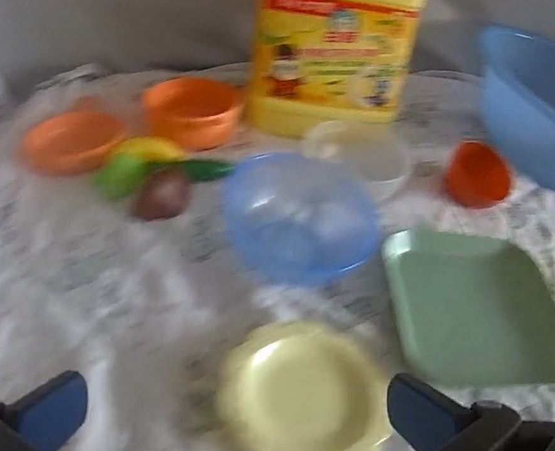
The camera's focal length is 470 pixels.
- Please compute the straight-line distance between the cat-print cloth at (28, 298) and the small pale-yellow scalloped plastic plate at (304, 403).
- About 19.6 centimeters.
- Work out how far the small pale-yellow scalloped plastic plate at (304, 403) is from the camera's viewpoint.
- About 25.1 centimeters.
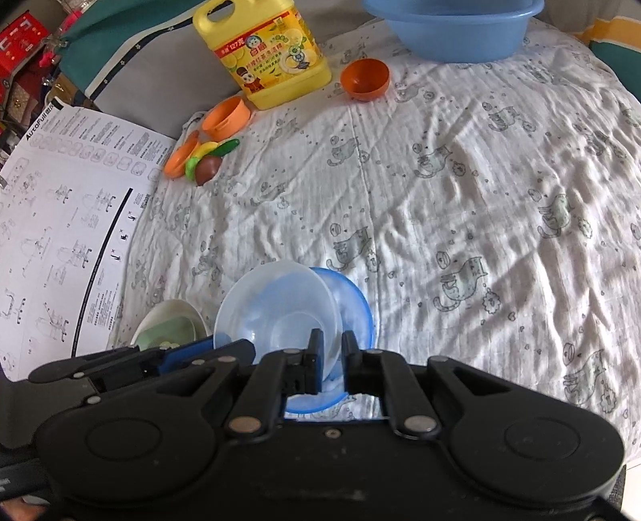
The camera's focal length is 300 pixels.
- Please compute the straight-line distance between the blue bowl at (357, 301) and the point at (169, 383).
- About 13.3 centimeters.
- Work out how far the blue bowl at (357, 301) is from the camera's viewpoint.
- About 18.8 centimeters.
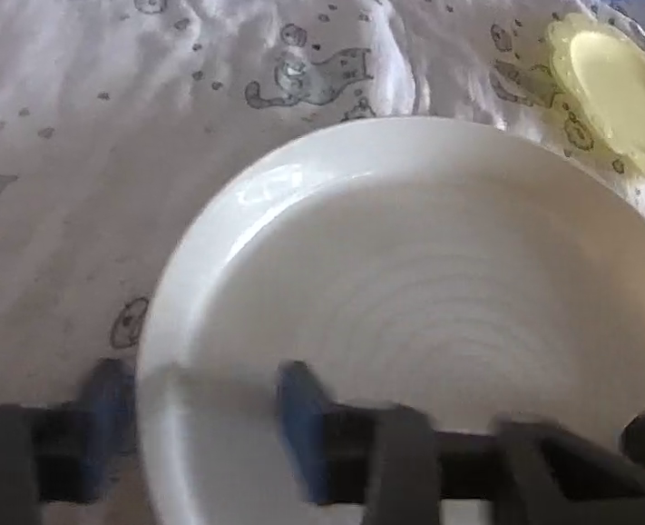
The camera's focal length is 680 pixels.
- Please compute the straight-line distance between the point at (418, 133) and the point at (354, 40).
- About 6.4 centimeters.
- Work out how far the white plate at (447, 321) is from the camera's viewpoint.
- About 20.3 centimeters.
